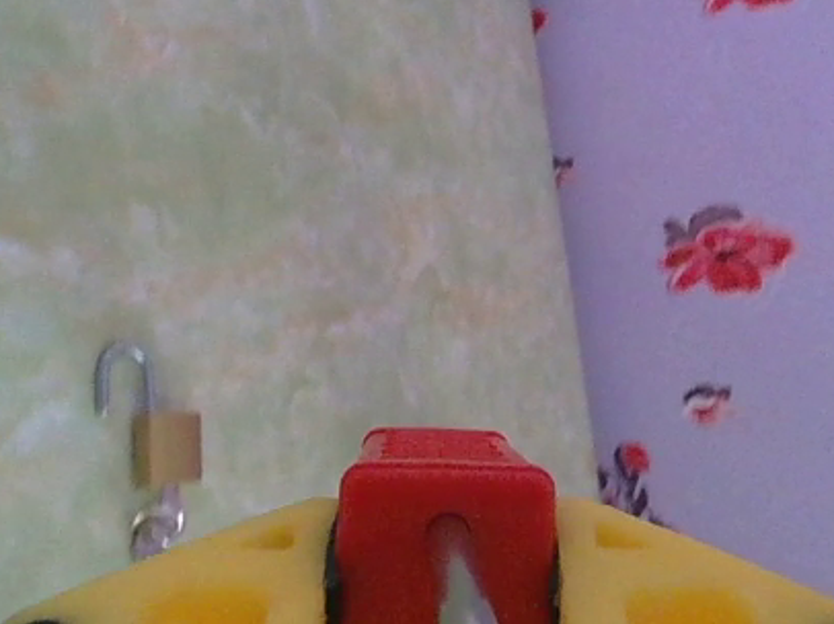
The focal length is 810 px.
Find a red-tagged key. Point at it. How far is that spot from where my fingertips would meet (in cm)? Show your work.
Where the fingertips would meet: pixel (442, 493), depth ≈ 9.5 cm
Red-tagged key: pixel (393, 561), depth ≈ 7.4 cm
Ahead = object depth − fingertip depth = 7.4 − 9.5 = -2.1 cm
Right of the fingertips ≈ -0.5 cm
Down from the fingertips ≈ 0.0 cm
Total distance = √(ahead² + right² + down²) = √((-2.1)² + (-0.5)² + 0.0²) = 2.2 cm
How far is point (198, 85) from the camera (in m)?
0.340
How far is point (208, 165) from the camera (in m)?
0.335
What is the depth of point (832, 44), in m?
0.736
